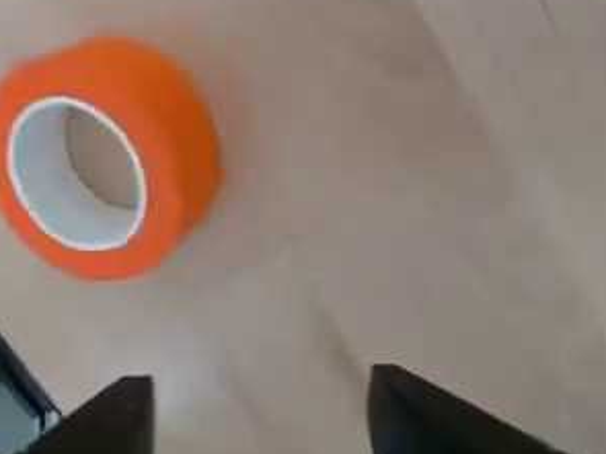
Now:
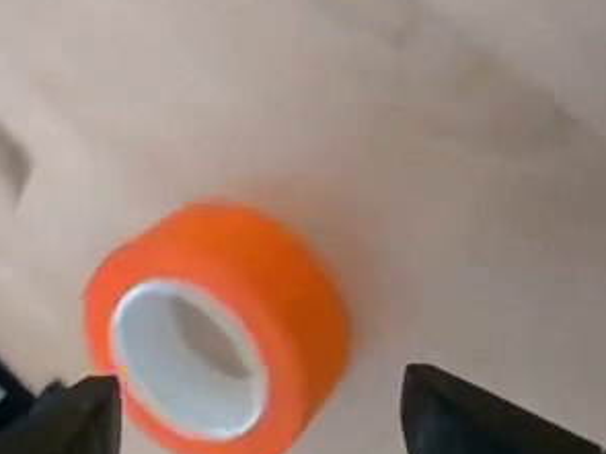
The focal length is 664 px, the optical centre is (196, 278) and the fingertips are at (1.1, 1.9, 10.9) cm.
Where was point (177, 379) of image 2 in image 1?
[55, 190]
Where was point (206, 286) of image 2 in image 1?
[114, 114]
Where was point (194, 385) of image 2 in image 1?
[68, 196]
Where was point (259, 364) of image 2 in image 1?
[143, 189]
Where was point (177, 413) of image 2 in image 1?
[50, 222]
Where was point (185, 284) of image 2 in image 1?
[92, 109]
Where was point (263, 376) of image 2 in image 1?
[144, 200]
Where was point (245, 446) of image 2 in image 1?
[115, 259]
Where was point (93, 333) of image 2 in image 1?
out of view
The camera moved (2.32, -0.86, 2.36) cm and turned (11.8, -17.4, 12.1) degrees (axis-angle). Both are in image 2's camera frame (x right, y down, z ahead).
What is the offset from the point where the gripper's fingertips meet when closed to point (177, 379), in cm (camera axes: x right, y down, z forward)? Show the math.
In image 1: (55, 190)
Lens distortion: small
With the camera's turn undone = (55, 190) rotated by (-11.8, 17.4, -12.1) degrees = (258, 337)
Shift in x = 258 - 177 = 81 px
Pixels from centre = 258 - 196 = 62 px
Depth = (focal length · move right - pixels from centre · move ahead) / shift = (664 · 2.32 - 62 · 2.36) / 81 = (1540.48 - 146.32) / 81 = 1394.16 / 81 = 17.2 cm
Right of the camera = (x - centre x) · depth / focal length = (177 - 196) · 17.2 / 664 = -0.5 cm
Down from the camera = (y - centre y) · depth / focal length = (379 - 278) · 17.2 / 664 = 2.6 cm
From the fingertips = (right, down, depth) - fingertips = (-0.5, 2.6, 17.2) - (1.1, 1.9, 10.9) = (-1.6, 0.7, 6.3) cm
Between the fingers? no
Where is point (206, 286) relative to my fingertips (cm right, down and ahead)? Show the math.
In image 1: (114, 114)
Lens distortion: small
With the camera's turn undone = (114, 114) rotated by (-11.8, 17.4, -12.1) degrees = (298, 253)
Shift in x = 298 - 206 = 92 px
Pixels from centre = 298 - 196 = 102 px
Depth = (focal length · move right - pixels from centre · move ahead) / shift = (664 · 2.32 - 102 · 2.36) / 92 = (1540.48 - 240.72) / 92 = 1299.76 / 92 = 14.1 cm
Right of the camera = (x - centre x) · depth / focal length = (206 - 196) · 14.1 / 664 = 0.2 cm
Down from the camera = (y - centre y) · depth / focal length = (286 - 278) · 14.1 / 664 = 0.2 cm
From the fingertips = (right, down, depth) - fingertips = (0.2, 0.2, 14.1) - (1.1, 1.9, 10.9) = (-0.9, -1.7, 3.2) cm
Between the fingers? no
